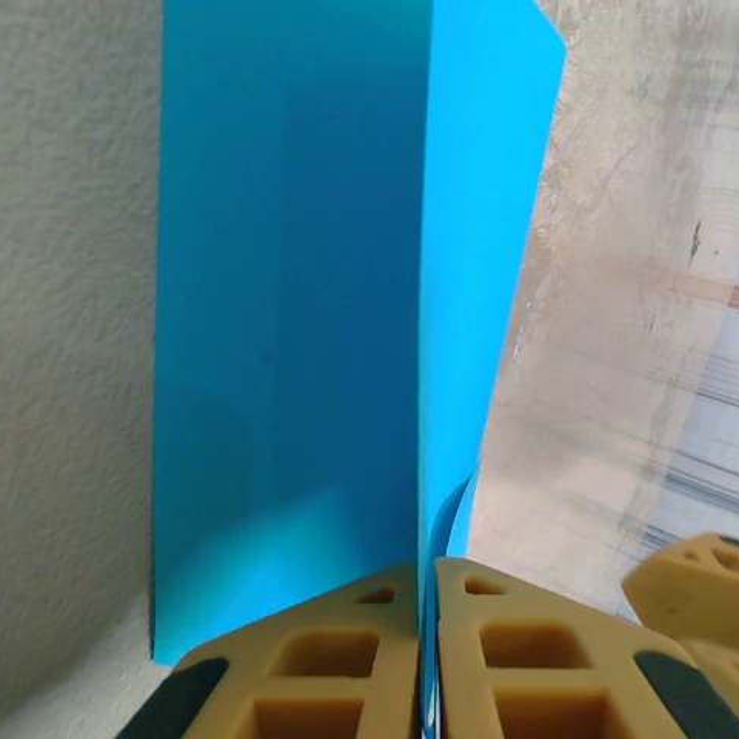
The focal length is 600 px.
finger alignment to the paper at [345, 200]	Left: 1.1 cm, then up: 5.6 cm.
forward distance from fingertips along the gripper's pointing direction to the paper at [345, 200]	1.3 cm.
